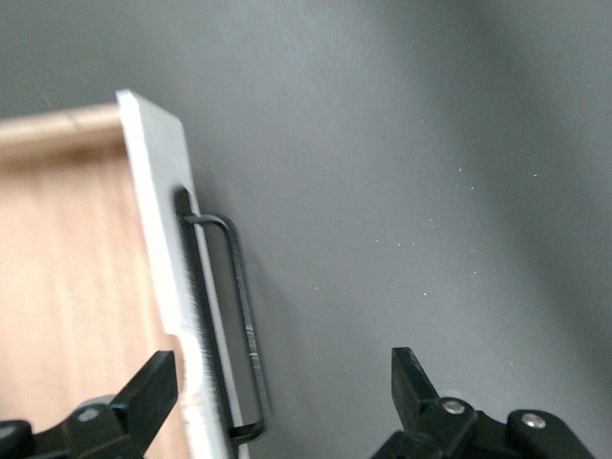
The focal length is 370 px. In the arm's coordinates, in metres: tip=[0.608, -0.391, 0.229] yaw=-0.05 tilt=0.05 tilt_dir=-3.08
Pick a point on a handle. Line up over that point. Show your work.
Handle: pixel (241, 434)
Spot straight below the gripper: (309, 270)
Error right in the image ≈ -0.044 m
Error up in the image ≈ -0.089 m
Image right, in the arm's axes = (cos(yaw), sin(yaw)) = (cos(-0.05), sin(-0.05)) = (0.999, -0.050)
Image up, in the arm's axes = (-sin(yaw), cos(yaw)) = (0.050, 0.999)
Move = error right × image right + error up × image up = -0.044 × (0.999, -0.050) + (-0.089) × (0.050, 0.999) = (-0.048, -0.087) m
Target = tip + move = (0.608, -0.391) + (-0.048, -0.087) = (0.560, -0.478) m
Distance to move = √((-0.048)² + (-0.087)²) = 0.099 m
Already lined up (within 0.02 m)? 0.099 ≥ 0.02, so no
